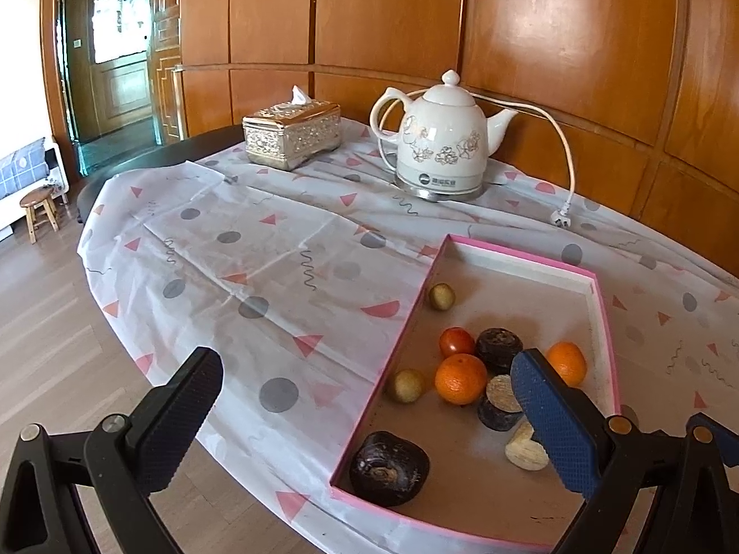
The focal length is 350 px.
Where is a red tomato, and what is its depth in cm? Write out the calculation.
Position in the image: (454, 341)
Edges: (438, 343), (474, 339)
Size in pixels = √((474 − 438)² + (343 − 339)²) = 36 px
Real size ≈ 2.9 cm
Distance = focal length × real size ÷ size in pixels = 350 × 2.9 ÷ 36 = 28.2 cm
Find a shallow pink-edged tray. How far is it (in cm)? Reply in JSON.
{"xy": [474, 494], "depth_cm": 17.8}
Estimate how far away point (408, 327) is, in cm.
28.3
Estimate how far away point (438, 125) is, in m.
0.478
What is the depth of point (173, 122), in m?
2.058
